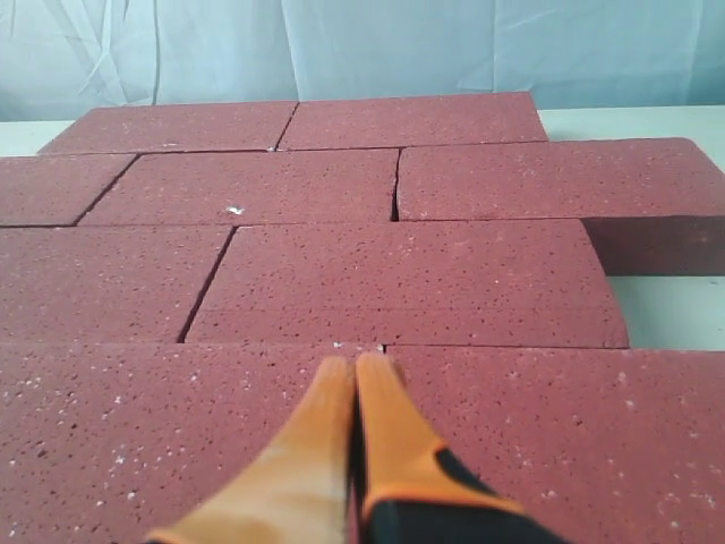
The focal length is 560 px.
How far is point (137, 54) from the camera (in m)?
0.727
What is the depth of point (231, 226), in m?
0.402
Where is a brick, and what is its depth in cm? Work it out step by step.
Location: (496, 118)
Endpoints: (288, 127), (537, 116)
Size in the image = √((537 − 288)² + (127 − 116)²) = 249 px
Real size ≈ 23.2 cm
Distance from the camera = focal length × real size / size in the image = 560 × 23.2 / 249 = 52.2 cm
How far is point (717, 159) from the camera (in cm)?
51.9
